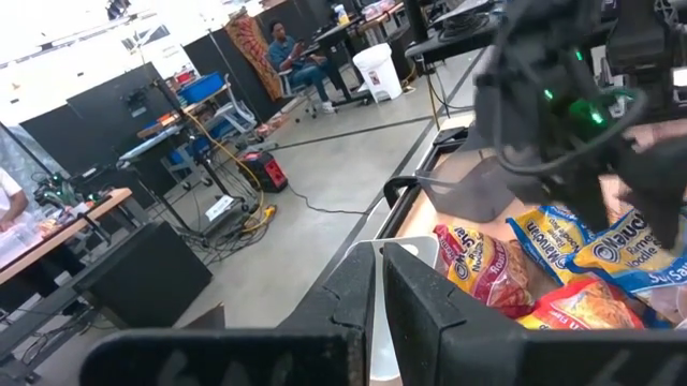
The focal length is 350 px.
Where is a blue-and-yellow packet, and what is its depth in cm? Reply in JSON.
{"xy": [552, 235], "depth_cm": 43.3}
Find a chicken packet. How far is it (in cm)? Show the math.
Position in the image: (485, 261)
Endpoints: (439, 240), (526, 286)
Span in the image = sqrt((526 - 439)^2 + (286 - 240)^2) = 98 px
Physical span ≈ 11.8 cm
Depth = focal length * physical span / span in the image = 350 * 11.8 / 98 = 42.1 cm
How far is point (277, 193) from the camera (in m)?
3.84
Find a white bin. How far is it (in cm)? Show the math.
Position in the image: (373, 62)
Endpoints: (368, 48), (393, 98)
Span in the image = sqrt((393 - 368)^2 + (98 - 48)^2) = 56 px
Physical span ≈ 71.7 cm
Depth = focal length * physical span / span in the image = 350 * 71.7 / 56 = 448.1 cm
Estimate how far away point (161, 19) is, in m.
4.88
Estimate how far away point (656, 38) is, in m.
0.48
